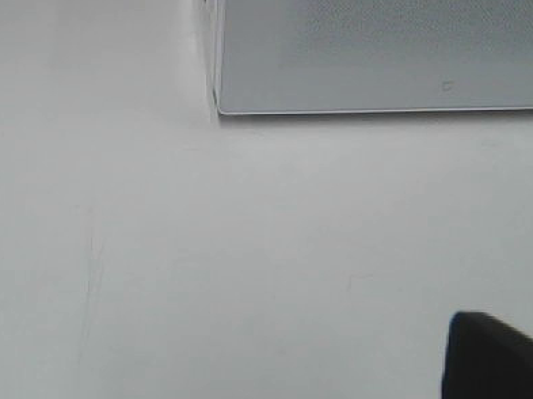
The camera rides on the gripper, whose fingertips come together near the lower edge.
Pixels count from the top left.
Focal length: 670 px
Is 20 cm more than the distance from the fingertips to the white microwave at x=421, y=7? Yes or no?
no
